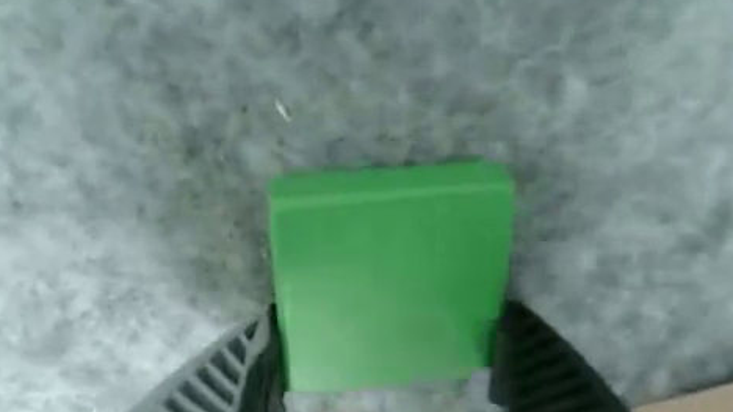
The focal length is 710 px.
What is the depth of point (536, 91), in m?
0.10
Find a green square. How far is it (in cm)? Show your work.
Pixel: (390, 278)
Endpoints: (274, 284), (508, 270)
Apparent size = sqrt((508 - 274)^2 + (284 - 270)^2) = 234 px
Real size ≈ 3.5 cm
Distance from the camera = focal length * real size / apparent size = 710 * 3.5 / 234 = 10.6 cm
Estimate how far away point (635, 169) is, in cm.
10.6
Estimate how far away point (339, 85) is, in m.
0.10
